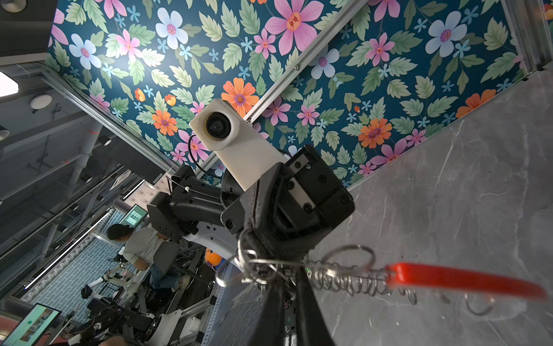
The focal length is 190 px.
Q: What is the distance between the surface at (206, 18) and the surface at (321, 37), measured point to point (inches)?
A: 12.2 inches
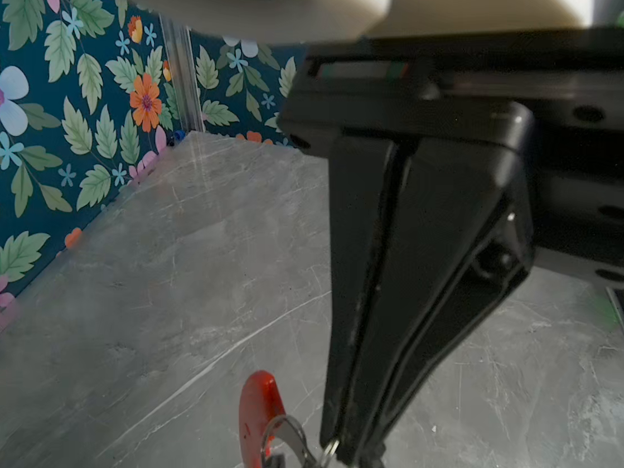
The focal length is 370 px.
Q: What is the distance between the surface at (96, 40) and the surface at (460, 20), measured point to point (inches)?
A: 24.2 inches
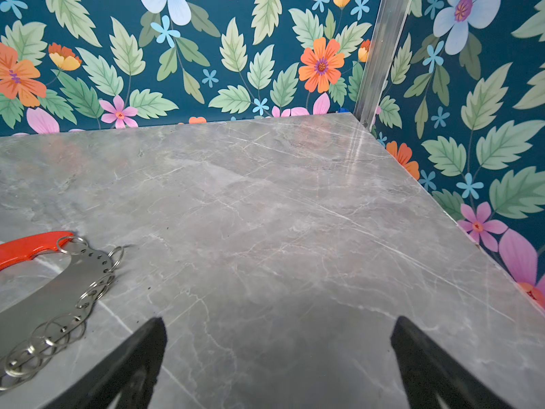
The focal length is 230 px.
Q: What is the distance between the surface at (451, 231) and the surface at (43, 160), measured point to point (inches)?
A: 20.8 inches
